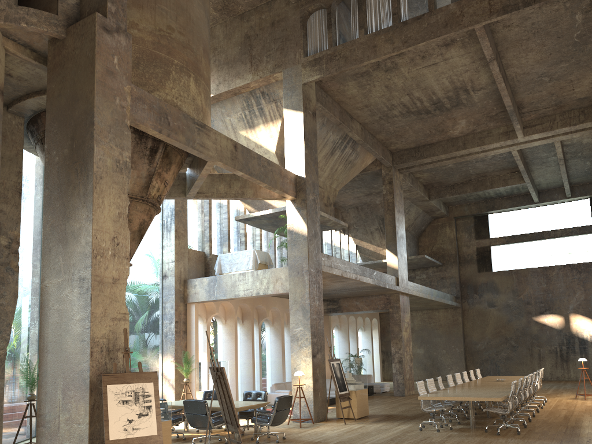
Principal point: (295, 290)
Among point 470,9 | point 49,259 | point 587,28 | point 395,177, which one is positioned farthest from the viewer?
point 395,177

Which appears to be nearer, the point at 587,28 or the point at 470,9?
the point at 470,9

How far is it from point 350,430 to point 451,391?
2.41m

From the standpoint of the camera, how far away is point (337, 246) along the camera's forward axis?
25226 mm

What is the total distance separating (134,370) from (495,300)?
35917mm

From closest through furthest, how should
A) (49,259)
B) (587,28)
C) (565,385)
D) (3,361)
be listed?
(49,259) < (3,361) < (587,28) < (565,385)

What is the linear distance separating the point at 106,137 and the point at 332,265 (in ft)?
28.2

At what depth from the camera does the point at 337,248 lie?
2522cm

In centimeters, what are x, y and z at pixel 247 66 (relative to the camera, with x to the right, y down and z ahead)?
(-139, -638, 1449)

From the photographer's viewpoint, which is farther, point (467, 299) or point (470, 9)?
point (467, 299)

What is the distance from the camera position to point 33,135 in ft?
32.7

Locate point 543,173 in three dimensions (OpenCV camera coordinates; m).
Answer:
(11.10, -5.25, 22.81)

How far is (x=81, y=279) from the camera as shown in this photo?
666 centimetres

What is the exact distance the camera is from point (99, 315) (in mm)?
6614

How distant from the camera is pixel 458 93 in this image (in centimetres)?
1541

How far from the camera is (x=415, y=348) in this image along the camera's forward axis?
2797 centimetres

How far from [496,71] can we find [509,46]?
0.64 m

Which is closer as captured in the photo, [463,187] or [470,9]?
[470,9]

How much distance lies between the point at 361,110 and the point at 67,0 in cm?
1049

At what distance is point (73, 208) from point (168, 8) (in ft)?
17.1

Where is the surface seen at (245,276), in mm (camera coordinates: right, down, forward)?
(-1411, -413, 14331)

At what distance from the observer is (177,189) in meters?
12.8

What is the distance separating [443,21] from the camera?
11602 millimetres
